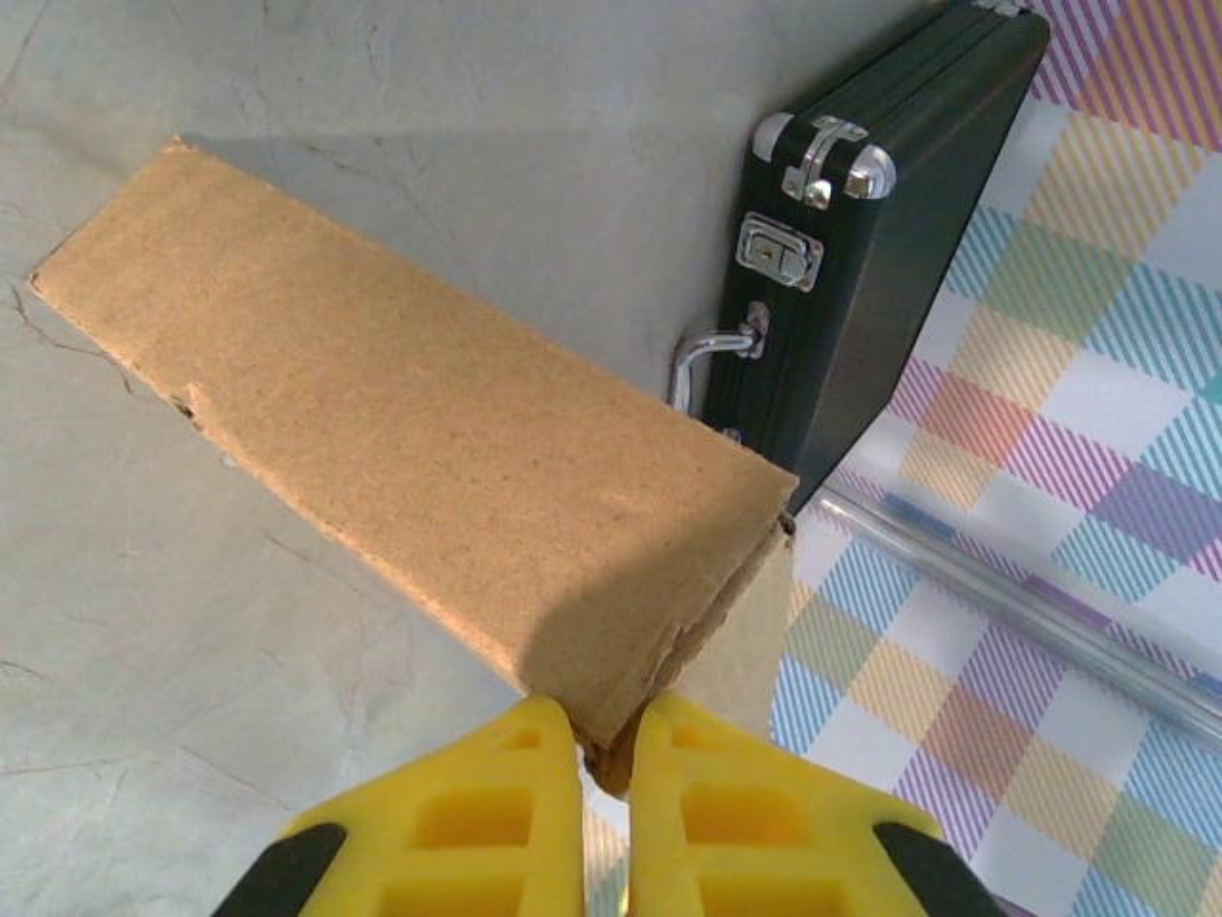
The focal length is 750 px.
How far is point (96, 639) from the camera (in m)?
0.19
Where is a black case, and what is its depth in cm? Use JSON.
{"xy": [863, 186], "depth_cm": 30.2}
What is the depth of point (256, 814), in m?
0.30
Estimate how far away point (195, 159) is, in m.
0.14
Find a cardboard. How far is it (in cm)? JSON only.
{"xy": [569, 524], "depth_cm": 9.9}
